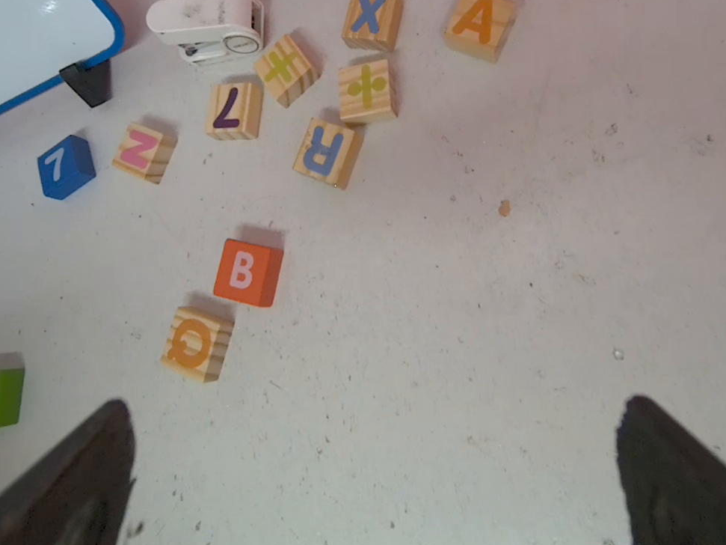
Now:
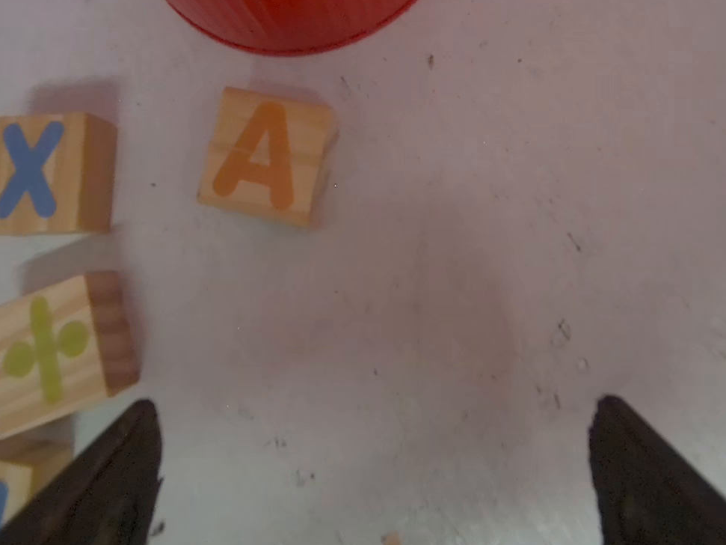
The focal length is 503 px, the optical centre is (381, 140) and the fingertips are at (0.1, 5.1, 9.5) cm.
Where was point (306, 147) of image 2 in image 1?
[500, 18]
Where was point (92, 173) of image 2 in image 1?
[394, 20]
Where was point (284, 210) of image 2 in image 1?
[484, 44]
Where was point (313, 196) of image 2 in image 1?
[499, 41]
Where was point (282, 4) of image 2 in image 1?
out of view
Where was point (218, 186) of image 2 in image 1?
[455, 30]
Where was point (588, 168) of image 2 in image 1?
[645, 55]
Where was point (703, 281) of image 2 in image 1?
[696, 117]
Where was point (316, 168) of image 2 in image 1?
[503, 28]
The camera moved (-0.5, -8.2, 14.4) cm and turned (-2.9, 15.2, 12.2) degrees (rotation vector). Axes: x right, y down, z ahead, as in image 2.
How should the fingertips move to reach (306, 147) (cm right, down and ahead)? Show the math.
In image 1: (500, 18)
Lens distortion: small, but non-square pixels can throw off triangulation
Depth ≈ 13.2 cm
Right of the camera = (x − centre x) × depth / focal length = (306 − 381) × 13.2 / 503 = -2.0 cm
Down from the camera = (y − centre y) × depth / focal length = (147 − 140) × 13.2 / 503 = 0.2 cm
From the fingertips = (right, down, depth) − fingertips = (-2.0, 0.2, 13.2) − (0.1, 5.1, 9.5) = (-2.1, -4.9, 3.7) cm
Is that point where the fingertips would close? no
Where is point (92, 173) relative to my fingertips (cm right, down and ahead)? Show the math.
In image 1: (394, 20)
Lens distortion: small, but non-square pixels can throw off triangulation
Depth ≈ 14.2 cm
Right of the camera = (x − centre x) × depth / focal length = (92 − 381) × 14.2 / 503 = -8.2 cm
Down from the camera = (y − centre y) × depth / focal length = (173 − 140) × 14.2 / 503 = 0.9 cm
From the fingertips = (right, down, depth) − fingertips = (-8.2, 0.9, 14.2) − (0.1, 5.1, 9.5) = (-8.3, -4.2, 4.7) cm
Is that point where the fingertips would close? no
